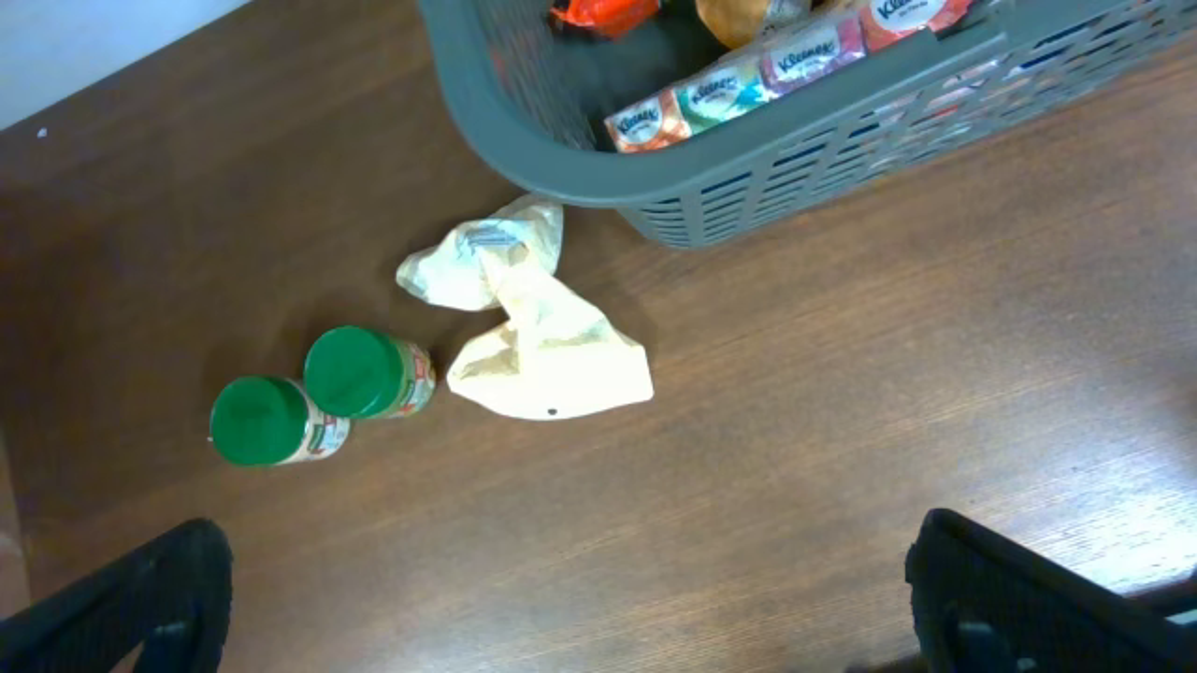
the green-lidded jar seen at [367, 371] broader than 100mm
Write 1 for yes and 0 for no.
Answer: 0
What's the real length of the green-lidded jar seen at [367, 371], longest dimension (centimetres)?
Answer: 9.6cm
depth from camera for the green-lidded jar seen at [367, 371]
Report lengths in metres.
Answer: 0.428m
